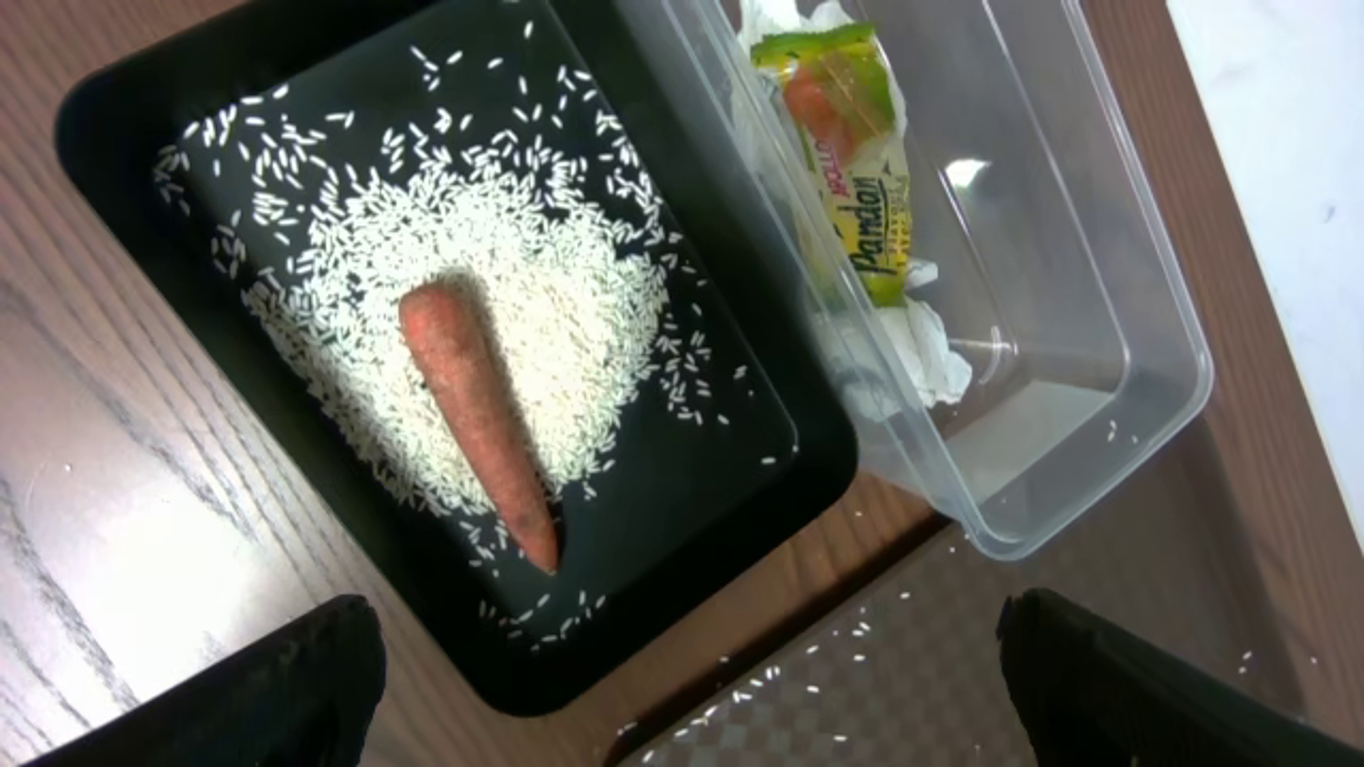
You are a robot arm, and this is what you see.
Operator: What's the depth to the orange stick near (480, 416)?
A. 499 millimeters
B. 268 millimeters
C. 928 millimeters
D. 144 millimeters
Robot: B. 268 millimeters
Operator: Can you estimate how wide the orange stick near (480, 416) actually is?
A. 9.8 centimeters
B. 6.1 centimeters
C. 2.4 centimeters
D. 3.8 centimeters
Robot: C. 2.4 centimeters
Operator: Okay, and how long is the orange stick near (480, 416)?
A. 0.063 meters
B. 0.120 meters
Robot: B. 0.120 meters
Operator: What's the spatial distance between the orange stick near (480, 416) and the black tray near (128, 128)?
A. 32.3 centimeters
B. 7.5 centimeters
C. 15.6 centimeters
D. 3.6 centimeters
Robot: C. 15.6 centimeters
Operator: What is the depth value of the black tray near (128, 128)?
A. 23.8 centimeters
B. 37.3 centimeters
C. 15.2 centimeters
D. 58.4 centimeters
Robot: A. 23.8 centimeters
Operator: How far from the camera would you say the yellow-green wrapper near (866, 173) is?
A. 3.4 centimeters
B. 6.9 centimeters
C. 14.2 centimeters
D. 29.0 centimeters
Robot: D. 29.0 centimeters
